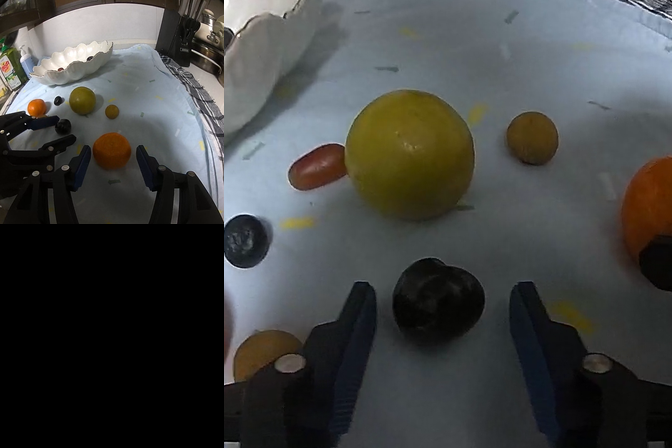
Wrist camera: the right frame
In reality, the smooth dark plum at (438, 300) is 2.8 cm wide.
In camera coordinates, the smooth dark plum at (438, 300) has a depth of 11.0 cm.
